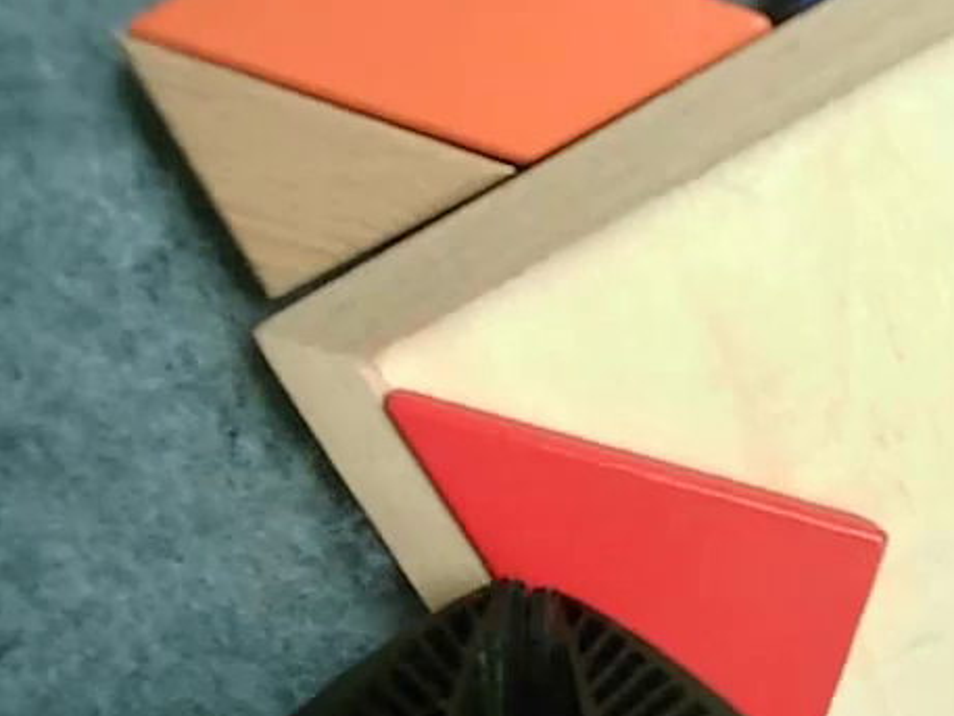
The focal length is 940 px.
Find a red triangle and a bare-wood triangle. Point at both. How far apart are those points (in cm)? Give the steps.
Red triangle: pixel (671, 556), depth ≈ 13.0 cm
Bare-wood triangle: pixel (295, 180), depth ≈ 11.3 cm
Difference across the image ≈ 6.6 cm
Depth difference = 13.0 - 11.3 = 1.7 cm
Straight-line distance = √(difference across the image² + depth difference²) = √(6.6² + 1.7²) = 6.8 cm
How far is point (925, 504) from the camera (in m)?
0.133
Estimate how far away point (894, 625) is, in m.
0.138
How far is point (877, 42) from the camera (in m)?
0.117
